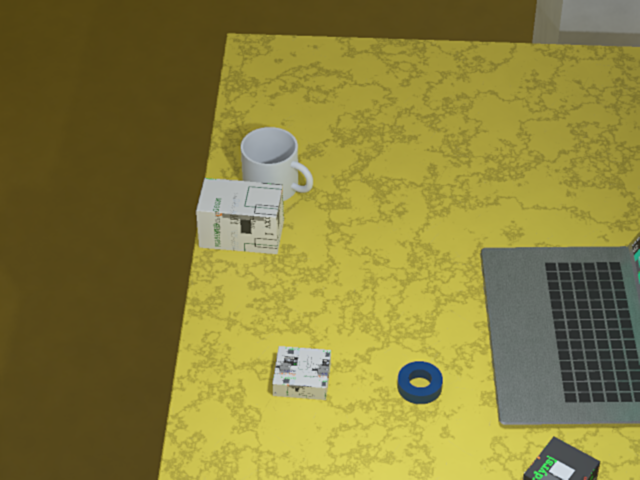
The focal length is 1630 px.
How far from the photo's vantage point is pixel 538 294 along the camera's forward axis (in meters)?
2.360

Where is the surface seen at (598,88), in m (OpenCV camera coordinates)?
(0.463, -0.252, 2.701)

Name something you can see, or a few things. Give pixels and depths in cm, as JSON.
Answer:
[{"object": "mug", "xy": [273, 160], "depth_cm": 256.1}, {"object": "box", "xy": [302, 373], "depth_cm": 223.7}]

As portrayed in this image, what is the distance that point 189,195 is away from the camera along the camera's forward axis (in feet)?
12.524

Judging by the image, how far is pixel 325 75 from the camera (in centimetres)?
272.7

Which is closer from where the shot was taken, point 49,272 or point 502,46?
point 502,46

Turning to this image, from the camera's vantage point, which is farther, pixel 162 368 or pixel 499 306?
pixel 162 368

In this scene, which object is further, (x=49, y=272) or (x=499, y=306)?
(x=49, y=272)

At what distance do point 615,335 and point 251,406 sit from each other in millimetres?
526

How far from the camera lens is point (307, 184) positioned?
248.0cm

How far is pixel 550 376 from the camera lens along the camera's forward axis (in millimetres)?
2252

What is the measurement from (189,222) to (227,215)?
1.375 meters

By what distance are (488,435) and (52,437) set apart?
137.1 centimetres

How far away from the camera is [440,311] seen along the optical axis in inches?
92.65

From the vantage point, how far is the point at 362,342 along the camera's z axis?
7.587ft

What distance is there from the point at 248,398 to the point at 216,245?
0.293 meters

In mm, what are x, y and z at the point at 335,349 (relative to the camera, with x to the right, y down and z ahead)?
(22, 155, 2303)

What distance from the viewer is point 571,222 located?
8.138 ft
